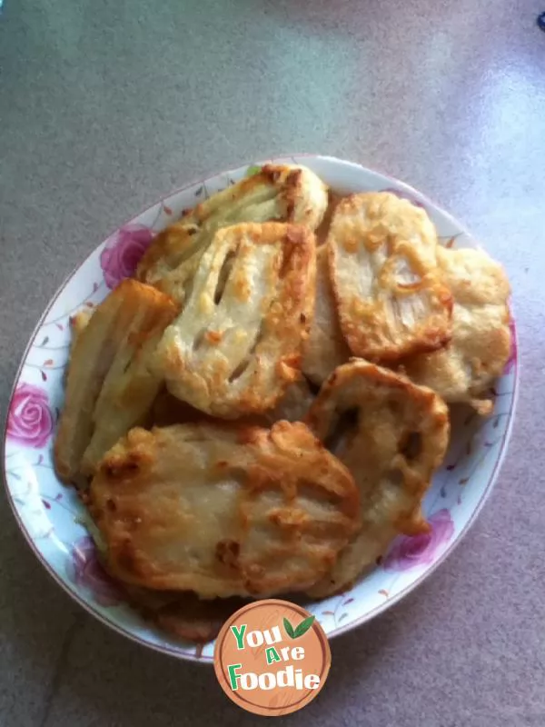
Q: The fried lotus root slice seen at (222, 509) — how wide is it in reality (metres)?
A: About 0.077 meters.
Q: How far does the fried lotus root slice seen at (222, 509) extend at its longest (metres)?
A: About 0.120 meters.
